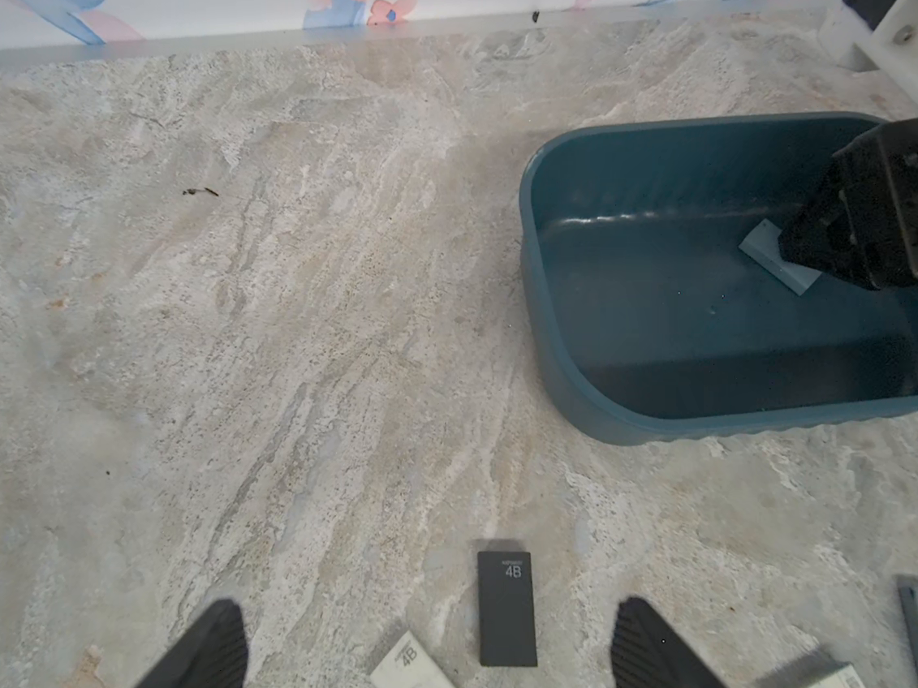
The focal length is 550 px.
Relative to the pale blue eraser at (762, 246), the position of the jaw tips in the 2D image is lower.
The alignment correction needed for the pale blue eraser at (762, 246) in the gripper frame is 20.3 centimetres right and 3.2 centimetres down.
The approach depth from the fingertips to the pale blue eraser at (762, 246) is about 25.5 centimetres.
